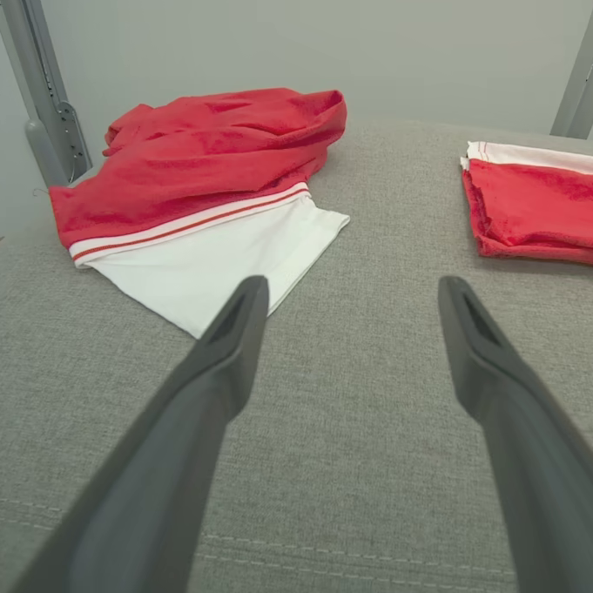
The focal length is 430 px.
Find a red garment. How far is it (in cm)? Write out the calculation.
Position in the image: (211, 151)
Edge pixels: (52, 201), (346, 115)
Apparent span = sqrt((346 - 52)^2 + (201 - 115)^2) = 306 px
Real span: about 22.6 cm
Depth = focal length * real span / apparent span = 430 * 22.6 / 306 = 31.8 cm
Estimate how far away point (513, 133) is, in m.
0.494
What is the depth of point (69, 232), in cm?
27.1
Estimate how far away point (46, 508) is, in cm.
18.4
